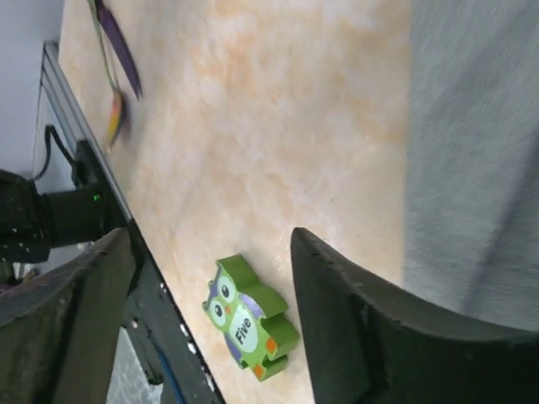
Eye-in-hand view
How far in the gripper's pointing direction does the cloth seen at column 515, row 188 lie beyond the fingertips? ~0.4 inches
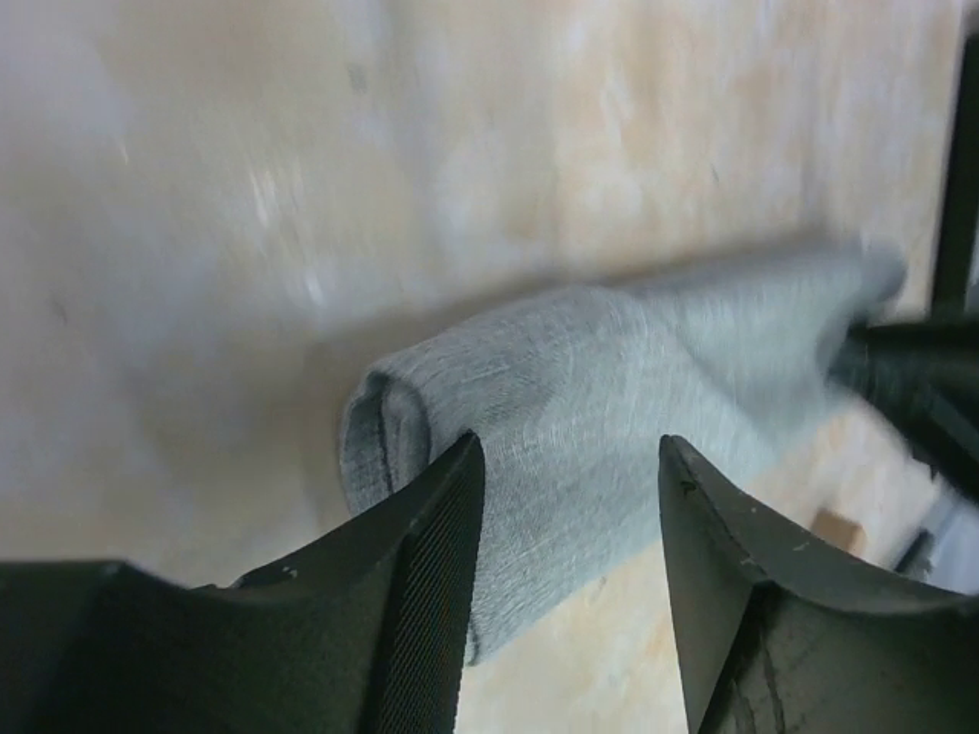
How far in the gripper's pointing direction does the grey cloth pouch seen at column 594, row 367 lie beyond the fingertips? ~1.0 inches
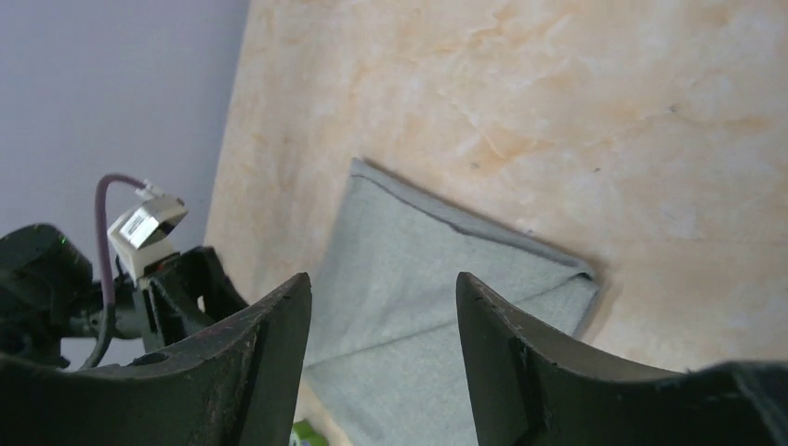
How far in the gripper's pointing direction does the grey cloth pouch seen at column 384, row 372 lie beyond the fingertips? ~2.0 inches
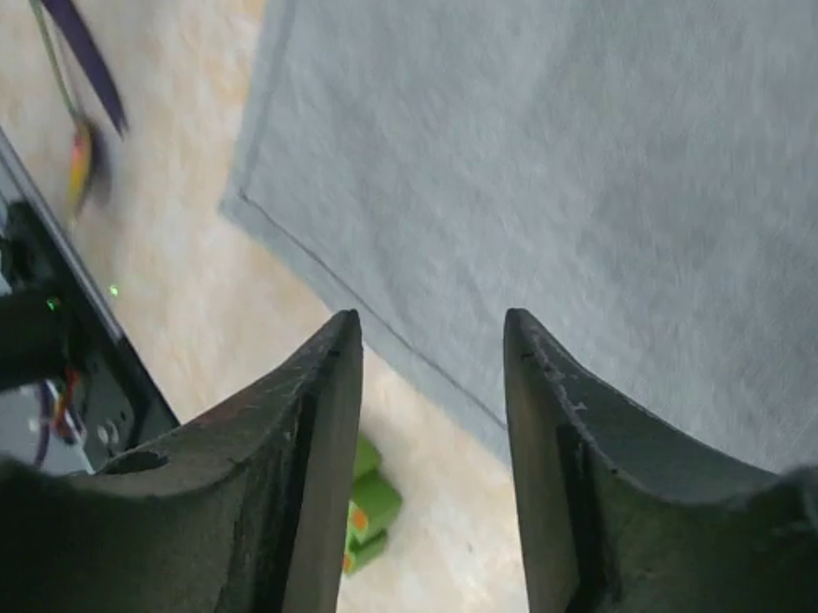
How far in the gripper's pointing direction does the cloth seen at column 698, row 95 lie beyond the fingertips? ~2.4 inches
